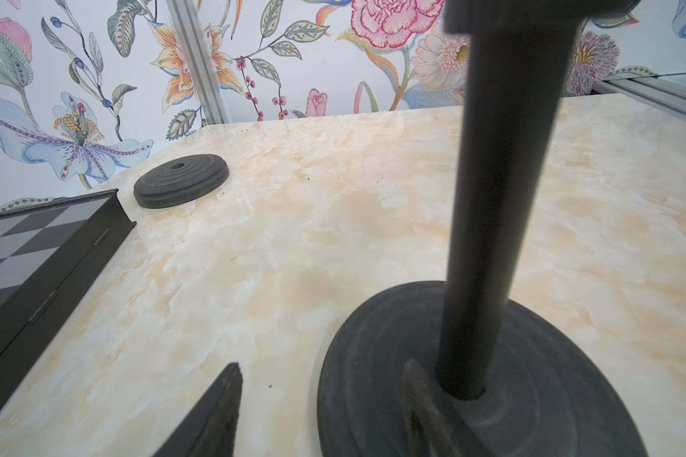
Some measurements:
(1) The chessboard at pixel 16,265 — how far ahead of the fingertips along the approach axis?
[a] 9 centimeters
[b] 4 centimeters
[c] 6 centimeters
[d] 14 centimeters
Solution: a
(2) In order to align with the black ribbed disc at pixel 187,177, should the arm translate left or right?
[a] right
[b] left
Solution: b
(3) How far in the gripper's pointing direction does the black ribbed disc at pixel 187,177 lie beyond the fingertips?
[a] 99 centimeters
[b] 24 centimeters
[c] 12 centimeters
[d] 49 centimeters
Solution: b
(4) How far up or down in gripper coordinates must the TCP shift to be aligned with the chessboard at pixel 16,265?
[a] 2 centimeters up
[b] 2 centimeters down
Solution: b
